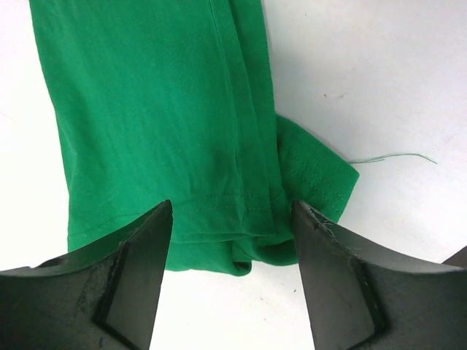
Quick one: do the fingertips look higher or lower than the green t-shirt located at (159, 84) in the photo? Lower.
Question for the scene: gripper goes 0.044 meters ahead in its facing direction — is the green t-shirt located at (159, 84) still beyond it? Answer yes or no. Yes.
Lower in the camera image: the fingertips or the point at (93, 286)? The point at (93, 286).
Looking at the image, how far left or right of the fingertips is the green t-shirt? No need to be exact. 0.05 meters to the left.
